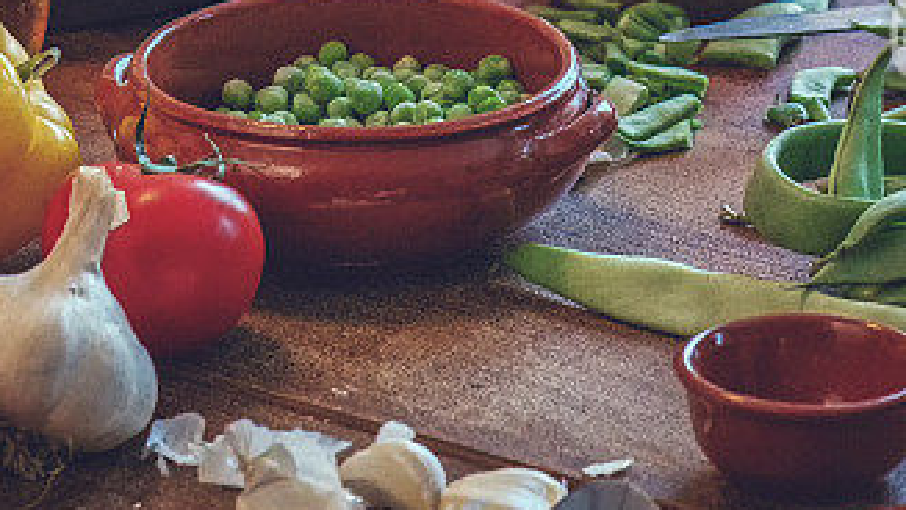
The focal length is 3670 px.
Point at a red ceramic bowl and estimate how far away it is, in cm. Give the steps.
Location: (364, 162)
Edges: (98, 95), (597, 145)
Apparent span = √((597 - 98)² + (145 - 95)²) = 501 px
Physical span ≈ 17.4 cm
Distance = focal length × physical span / apparent span = 3670 × 17.4 / 501 = 127.5 cm
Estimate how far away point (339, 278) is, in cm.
128.6
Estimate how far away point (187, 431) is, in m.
1.189
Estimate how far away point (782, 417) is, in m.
1.136
